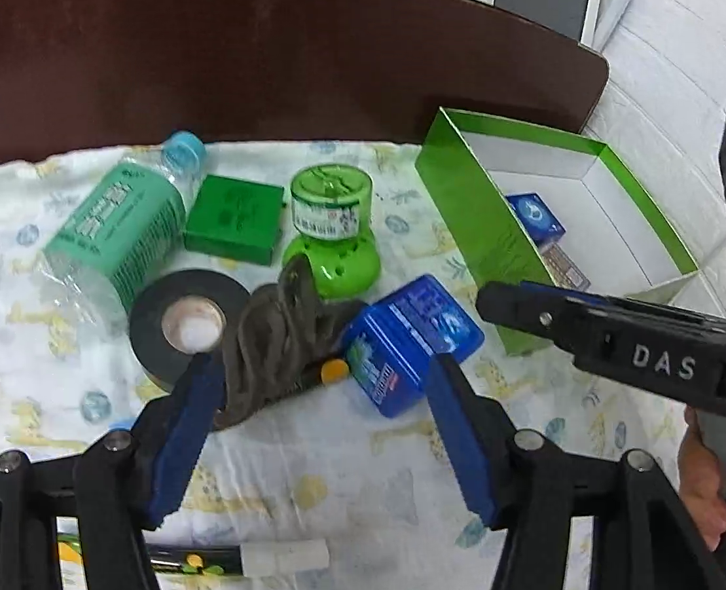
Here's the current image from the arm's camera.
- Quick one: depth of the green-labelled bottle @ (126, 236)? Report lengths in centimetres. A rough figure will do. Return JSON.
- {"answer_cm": 18}
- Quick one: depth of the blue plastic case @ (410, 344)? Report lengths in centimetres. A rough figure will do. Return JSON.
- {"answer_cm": 19}
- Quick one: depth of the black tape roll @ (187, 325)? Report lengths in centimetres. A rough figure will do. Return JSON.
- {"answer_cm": 21}
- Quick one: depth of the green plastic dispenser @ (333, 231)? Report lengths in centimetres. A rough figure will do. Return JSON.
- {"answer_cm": 21}
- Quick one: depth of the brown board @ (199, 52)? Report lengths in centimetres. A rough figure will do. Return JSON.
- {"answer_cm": 21}
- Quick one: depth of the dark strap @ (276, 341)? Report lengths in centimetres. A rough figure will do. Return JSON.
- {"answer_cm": 18}
